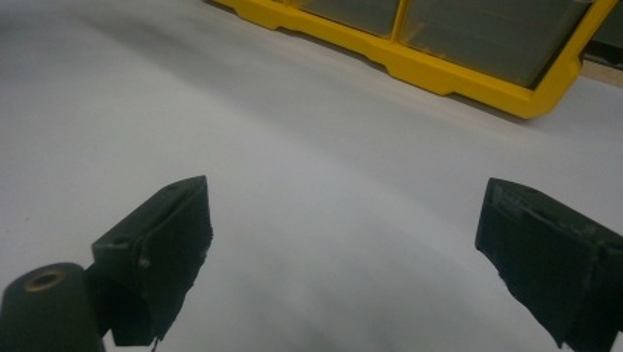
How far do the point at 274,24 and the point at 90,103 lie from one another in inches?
7.53

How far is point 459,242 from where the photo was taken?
7.06 inches

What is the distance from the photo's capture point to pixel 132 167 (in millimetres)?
204

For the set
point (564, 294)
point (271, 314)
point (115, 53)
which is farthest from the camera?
point (115, 53)

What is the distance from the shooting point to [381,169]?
0.704 ft

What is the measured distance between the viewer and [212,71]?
0.284 meters

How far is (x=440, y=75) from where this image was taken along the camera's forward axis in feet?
0.871

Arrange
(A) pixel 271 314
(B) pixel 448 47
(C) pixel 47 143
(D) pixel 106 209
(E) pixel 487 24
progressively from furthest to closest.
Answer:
(B) pixel 448 47 > (E) pixel 487 24 > (C) pixel 47 143 > (D) pixel 106 209 > (A) pixel 271 314

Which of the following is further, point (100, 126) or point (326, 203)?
point (100, 126)

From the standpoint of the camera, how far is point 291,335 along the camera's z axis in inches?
5.63

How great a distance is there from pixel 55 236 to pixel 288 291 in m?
0.129

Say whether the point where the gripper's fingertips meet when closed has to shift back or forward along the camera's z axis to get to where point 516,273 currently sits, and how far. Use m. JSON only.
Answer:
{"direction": "back", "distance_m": 0.038}

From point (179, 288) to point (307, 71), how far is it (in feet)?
0.826

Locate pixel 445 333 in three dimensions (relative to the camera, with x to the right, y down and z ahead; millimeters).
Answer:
(62, 73, 147)

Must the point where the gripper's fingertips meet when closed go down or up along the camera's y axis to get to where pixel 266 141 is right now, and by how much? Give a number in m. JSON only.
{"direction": "up", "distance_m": 0.031}

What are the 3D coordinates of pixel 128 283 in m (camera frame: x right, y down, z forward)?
(-0.035, 0.021, 0.060)

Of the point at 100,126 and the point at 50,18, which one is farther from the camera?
the point at 50,18

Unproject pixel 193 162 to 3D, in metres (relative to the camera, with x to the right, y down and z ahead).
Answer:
(-0.077, -0.009, 0.210)

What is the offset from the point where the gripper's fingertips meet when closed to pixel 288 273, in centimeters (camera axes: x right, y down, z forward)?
(-2.0, 4.3, 5.0)

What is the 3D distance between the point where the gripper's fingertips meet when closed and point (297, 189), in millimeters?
89

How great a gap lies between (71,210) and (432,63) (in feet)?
0.909

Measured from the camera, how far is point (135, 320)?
6.3cm

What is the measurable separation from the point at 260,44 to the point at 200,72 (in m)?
0.074

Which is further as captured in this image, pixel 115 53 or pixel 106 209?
pixel 115 53

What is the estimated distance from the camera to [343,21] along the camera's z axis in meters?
0.303

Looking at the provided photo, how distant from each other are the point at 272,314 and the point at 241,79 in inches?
7.90

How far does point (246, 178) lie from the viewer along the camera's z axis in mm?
203
